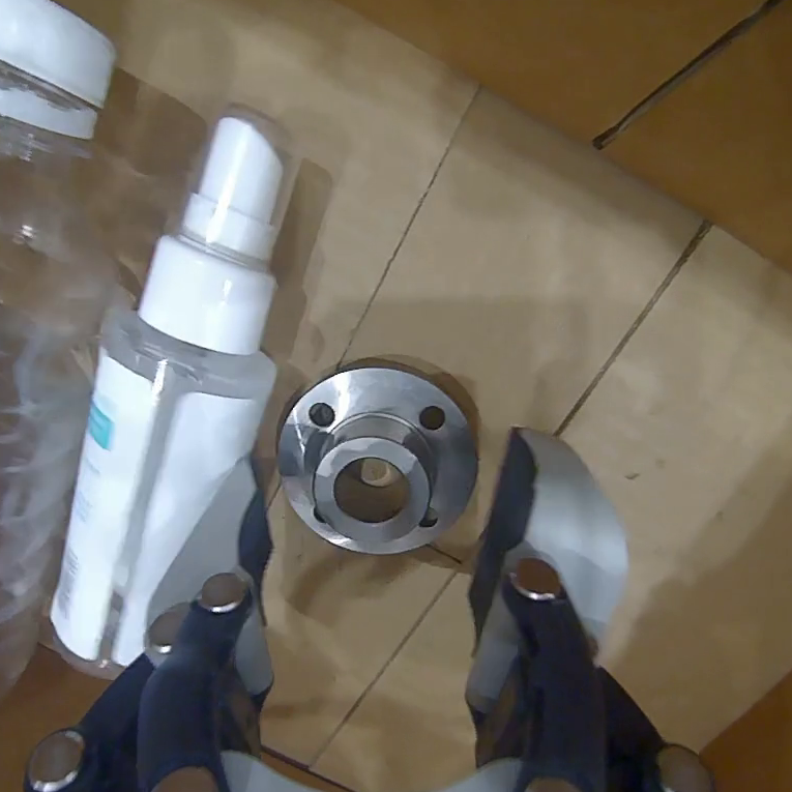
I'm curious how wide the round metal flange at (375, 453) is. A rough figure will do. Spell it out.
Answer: two inches
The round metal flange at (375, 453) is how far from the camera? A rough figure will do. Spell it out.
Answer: five inches
